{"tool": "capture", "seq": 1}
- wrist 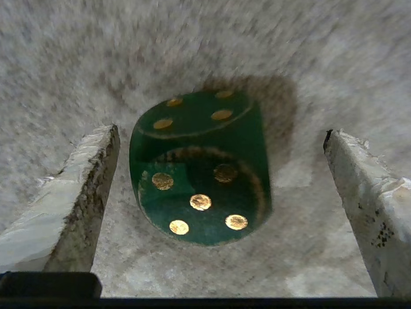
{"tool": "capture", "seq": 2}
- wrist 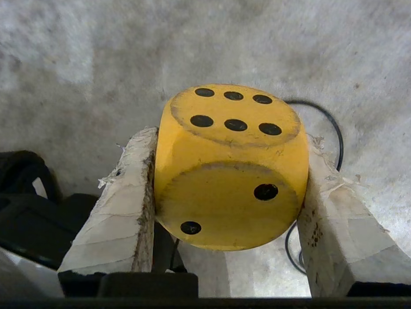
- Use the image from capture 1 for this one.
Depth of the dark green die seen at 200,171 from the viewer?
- 9.6 centimeters.
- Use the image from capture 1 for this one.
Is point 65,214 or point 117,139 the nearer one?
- Point 65,214.
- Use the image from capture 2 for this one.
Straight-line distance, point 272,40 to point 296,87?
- 7.8 centimeters.
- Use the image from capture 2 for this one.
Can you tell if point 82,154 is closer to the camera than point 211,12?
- No.
